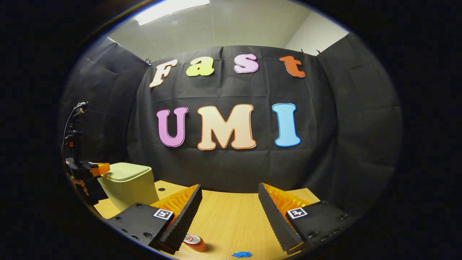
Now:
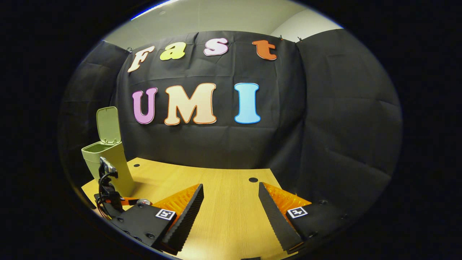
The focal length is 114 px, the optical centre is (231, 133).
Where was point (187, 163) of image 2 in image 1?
[223, 189]
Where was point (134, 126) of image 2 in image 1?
[159, 148]
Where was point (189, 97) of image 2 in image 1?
[225, 120]
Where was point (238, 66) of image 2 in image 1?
[272, 85]
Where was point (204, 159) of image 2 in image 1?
[242, 184]
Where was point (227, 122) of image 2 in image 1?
[267, 146]
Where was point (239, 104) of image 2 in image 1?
[278, 126]
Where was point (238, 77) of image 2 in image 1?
[273, 97]
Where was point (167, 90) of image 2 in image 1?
[199, 111]
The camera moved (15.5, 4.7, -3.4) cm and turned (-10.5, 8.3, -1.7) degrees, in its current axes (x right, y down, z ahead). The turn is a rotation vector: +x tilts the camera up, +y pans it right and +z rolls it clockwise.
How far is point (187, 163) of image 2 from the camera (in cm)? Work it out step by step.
Same point in image 1: (223, 189)
Lens distortion: too large to triangulate
Estimated depth ≈ 79.1 cm
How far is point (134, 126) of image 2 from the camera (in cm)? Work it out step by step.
Same point in image 1: (159, 148)
Lens distortion: too large to triangulate
Estimated depth ≈ 72.8 cm
